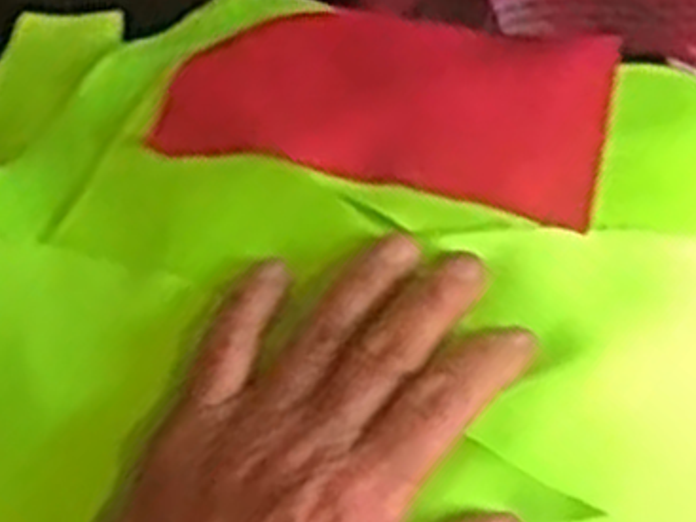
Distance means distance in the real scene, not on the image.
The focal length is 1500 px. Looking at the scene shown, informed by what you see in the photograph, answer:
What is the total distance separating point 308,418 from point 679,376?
115 mm

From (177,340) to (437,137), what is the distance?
0.11 m

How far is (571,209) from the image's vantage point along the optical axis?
0.48 m

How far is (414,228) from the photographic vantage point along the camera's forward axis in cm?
46.3

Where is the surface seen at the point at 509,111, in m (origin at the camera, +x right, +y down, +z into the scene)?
(0.053, -0.049, 0.497)

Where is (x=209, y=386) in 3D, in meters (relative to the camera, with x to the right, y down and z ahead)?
(-0.040, 0.036, 0.429)

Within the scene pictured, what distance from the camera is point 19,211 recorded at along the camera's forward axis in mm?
475

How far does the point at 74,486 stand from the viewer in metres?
0.44

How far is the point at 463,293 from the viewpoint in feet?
1.45

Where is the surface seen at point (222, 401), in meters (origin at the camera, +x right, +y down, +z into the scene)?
(-0.036, 0.040, 0.427)

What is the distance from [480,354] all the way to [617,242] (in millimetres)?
70

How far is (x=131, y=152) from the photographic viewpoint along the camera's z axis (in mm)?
487

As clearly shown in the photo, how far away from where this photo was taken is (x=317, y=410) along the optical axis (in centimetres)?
41.9

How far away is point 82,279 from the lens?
0.46 metres

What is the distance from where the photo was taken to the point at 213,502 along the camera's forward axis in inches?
16.07
